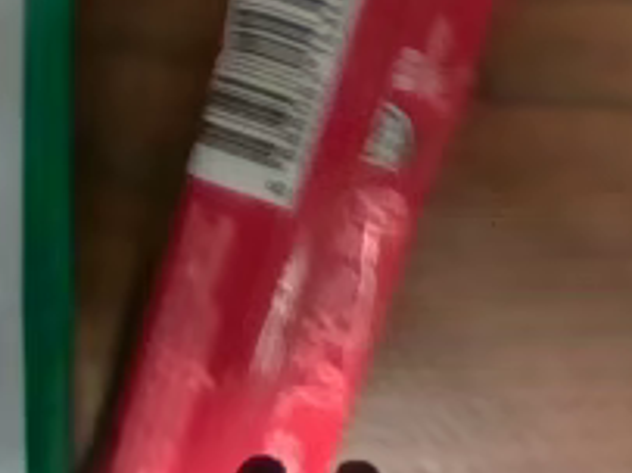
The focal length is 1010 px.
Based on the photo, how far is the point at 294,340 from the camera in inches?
5.00

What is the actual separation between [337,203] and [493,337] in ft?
0.101

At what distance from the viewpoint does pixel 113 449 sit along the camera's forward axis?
12.7 cm

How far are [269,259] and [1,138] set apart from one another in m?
0.034

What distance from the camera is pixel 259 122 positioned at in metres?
0.122

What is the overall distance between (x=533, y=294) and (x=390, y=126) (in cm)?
3.2

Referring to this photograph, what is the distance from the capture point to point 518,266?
0.450 ft

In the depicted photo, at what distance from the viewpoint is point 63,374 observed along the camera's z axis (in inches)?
4.79

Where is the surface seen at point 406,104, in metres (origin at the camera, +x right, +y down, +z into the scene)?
(0.011, -0.017, 0.126)

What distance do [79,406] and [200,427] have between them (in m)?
0.020

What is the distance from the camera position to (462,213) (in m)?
0.136

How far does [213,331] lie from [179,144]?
0.026m

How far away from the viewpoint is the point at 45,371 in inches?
4.69

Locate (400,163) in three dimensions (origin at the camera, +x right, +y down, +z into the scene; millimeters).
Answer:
(10, -9, 127)

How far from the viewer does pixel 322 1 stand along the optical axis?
0.402 feet

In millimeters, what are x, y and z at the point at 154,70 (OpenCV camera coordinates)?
(-21, -22, 131)

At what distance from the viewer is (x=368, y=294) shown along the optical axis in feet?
0.424

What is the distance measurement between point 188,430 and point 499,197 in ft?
0.166
